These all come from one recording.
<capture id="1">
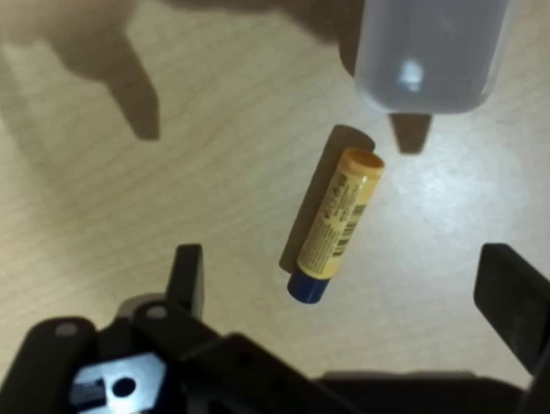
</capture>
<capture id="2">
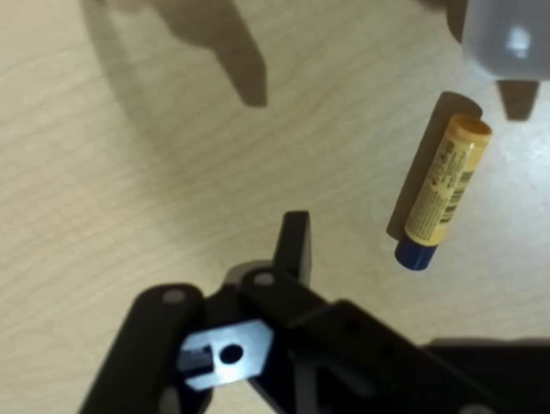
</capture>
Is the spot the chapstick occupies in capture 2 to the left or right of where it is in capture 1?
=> Right.
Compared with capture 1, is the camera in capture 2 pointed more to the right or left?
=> Left.
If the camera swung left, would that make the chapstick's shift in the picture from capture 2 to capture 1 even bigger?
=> No.
